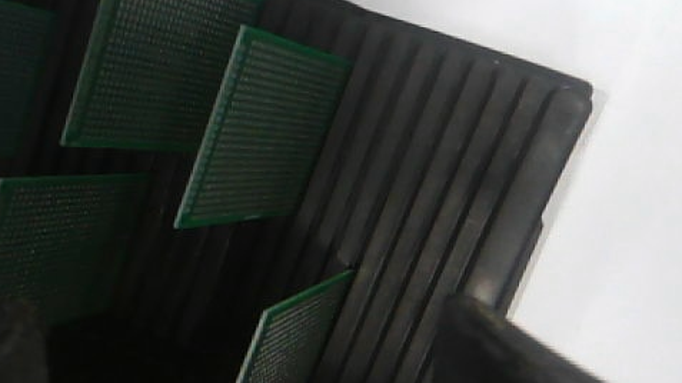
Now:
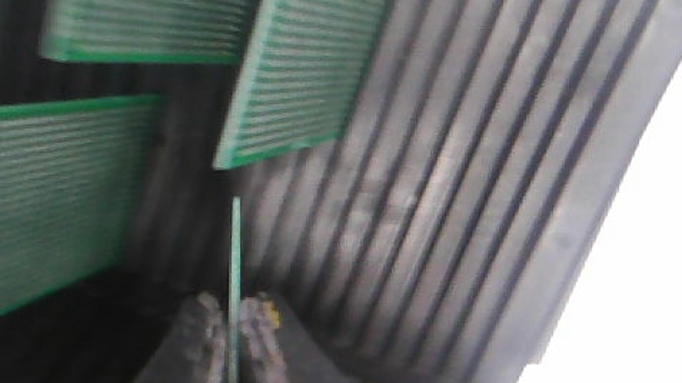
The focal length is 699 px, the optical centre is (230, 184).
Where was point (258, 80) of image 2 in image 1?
[209, 165]
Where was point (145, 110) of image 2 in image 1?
[137, 185]
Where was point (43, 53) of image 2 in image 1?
[63, 140]
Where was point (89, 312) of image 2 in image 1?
[85, 348]
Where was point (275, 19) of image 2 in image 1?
[219, 124]
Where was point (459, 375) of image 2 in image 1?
out of view
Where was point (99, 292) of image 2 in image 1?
[96, 333]
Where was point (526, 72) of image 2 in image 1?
[440, 170]
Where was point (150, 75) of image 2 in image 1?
[147, 158]
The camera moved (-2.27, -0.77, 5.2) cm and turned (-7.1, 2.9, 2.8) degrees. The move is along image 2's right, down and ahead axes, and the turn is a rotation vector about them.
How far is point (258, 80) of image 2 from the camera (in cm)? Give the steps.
In image 1: (209, 165)
Lens distortion: small
Without the rotation = (209, 165) rotated by (7.1, -2.9, -2.8) degrees = (170, 79)
Disparity in x = 170 − 258 = -88 px
Pixels from centre = 170 − 230 = -60 px
Depth = (focal length × move right − pixels from centre × move ahead) / disparity = (699 × (-2.27) − (-60) × 5.2) / (-88) = (-1586.73 − (-312)) / (-88) = -1274.73 / (-88) = 14.5 cm
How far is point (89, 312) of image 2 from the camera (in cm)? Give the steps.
In image 1: (85, 348)
Lens distortion: small
Without the rotation = (85, 348) rotated by (7.1, -2.9, -2.8) degrees = (57, 268)
Disparity in y = 268 − 312 = -44 px
Pixels from centre = 268 − 184 = 84 px
Depth = (focal length × move down − pixels from centre × move ahead) / disparity = (699 × (-0.77) − 84 × 5.2) / (-44) = (-538.23 − 436.8) / (-44) = -975.03 / (-44) = 22.2 cm
